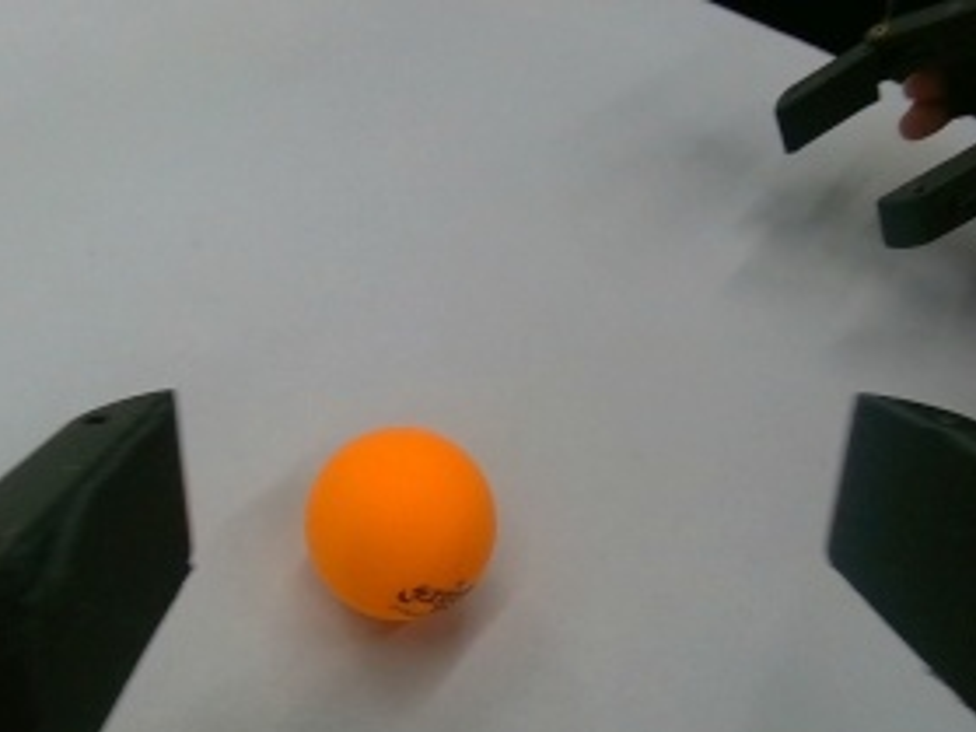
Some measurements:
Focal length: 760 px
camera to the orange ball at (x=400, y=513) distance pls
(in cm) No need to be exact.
It's roughly 15 cm from the lens.
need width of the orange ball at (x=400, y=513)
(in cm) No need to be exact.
Just about 4 cm.
